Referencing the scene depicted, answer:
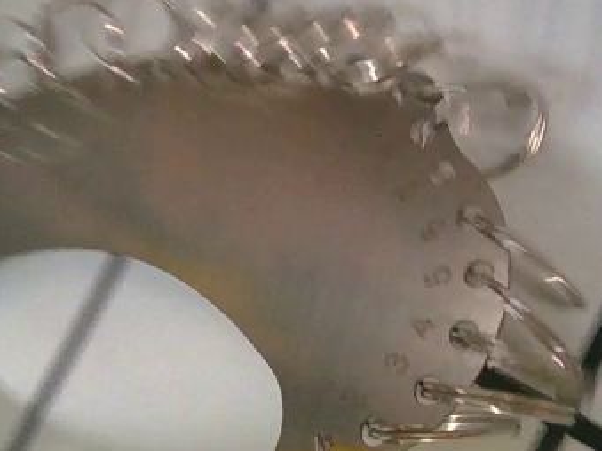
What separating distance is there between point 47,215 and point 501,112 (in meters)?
0.107

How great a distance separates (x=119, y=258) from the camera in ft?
0.531

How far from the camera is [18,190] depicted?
0.174 meters

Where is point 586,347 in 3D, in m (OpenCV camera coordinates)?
(0.047, 0.020, 0.113)

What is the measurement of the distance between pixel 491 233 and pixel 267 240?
0.044m

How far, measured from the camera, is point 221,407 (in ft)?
0.459

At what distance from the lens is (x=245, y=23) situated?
16.4 centimetres

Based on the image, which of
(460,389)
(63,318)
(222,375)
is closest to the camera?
(460,389)

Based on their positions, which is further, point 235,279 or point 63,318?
point 63,318

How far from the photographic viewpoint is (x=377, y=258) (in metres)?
0.130

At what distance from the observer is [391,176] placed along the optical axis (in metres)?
0.132

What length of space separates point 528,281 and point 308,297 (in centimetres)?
4.1

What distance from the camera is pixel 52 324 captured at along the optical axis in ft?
0.546

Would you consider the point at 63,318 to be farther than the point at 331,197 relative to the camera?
Yes

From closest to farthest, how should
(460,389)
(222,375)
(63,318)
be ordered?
(460,389) → (222,375) → (63,318)

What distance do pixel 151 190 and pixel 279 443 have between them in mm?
62

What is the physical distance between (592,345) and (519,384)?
13mm

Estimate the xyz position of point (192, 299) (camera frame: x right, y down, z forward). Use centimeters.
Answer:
(-2.3, 1.6, 15.0)

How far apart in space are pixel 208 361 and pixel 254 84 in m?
0.059

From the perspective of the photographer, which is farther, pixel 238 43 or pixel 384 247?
pixel 238 43

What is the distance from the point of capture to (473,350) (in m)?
0.119

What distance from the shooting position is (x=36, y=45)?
0.199 metres

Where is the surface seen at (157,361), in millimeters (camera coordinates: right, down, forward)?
(-31, 29, 150)
